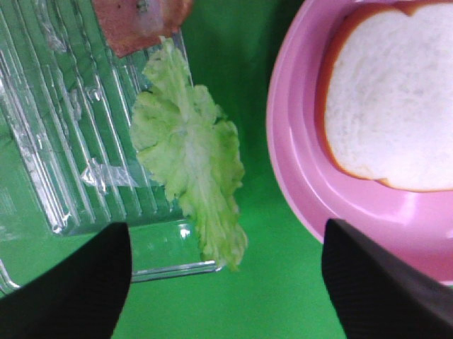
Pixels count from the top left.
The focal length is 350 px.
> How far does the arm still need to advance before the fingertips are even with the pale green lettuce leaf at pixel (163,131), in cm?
Approx. 9.7 centimetres.
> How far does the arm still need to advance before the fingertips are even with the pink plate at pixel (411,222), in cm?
Approx. 9.1 centimetres.
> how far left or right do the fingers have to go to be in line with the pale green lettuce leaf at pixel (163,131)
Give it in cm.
Best guess: 3.5 centimetres left.
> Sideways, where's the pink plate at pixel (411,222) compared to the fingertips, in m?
0.120 metres right.
